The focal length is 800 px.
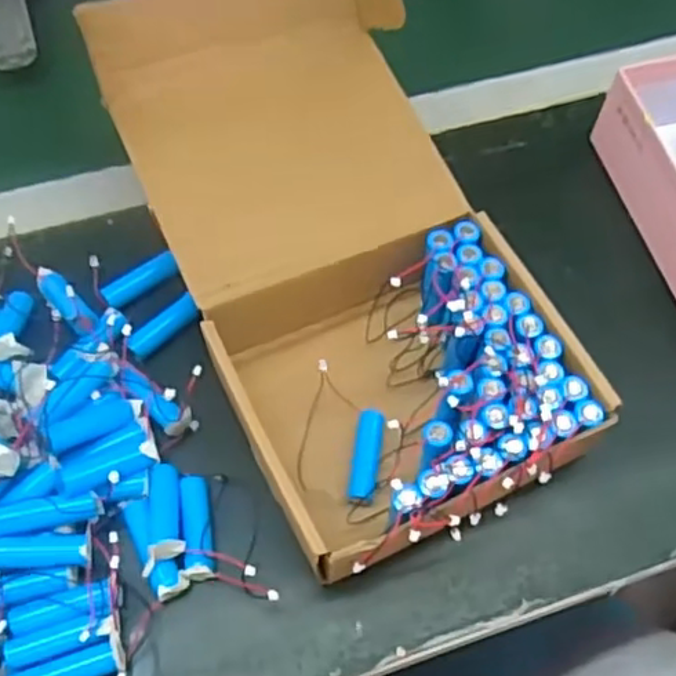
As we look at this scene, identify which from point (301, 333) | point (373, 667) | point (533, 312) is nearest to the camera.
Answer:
point (373, 667)

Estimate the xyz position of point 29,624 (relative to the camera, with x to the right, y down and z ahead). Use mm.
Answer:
(-142, 132, 364)

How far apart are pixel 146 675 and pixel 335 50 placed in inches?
13.50

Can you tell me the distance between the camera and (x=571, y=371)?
39.6 centimetres

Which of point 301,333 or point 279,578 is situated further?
point 301,333

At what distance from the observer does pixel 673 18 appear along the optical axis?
0.684 metres

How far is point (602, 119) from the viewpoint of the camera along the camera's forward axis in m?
0.522

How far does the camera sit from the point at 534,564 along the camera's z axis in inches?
15.49

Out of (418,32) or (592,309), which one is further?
(418,32)

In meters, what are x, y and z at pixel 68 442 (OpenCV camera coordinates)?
(-0.133, 0.052, 0.397)

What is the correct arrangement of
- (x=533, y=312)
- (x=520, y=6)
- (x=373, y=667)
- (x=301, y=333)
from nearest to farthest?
(x=373, y=667) → (x=533, y=312) → (x=301, y=333) → (x=520, y=6)

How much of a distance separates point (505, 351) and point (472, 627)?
0.136 meters

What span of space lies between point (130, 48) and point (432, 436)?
10.15 inches

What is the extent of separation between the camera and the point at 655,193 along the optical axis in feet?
1.552

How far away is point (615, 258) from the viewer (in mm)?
497

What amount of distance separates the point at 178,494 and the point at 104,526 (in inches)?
1.53

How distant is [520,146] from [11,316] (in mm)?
338

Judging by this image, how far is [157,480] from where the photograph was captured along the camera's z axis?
15.82 inches

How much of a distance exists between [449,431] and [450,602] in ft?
0.283

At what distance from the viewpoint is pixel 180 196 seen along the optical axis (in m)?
0.433

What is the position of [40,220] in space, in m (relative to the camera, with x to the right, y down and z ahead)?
(-0.183, -0.072, 0.503)

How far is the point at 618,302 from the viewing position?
47.9 cm
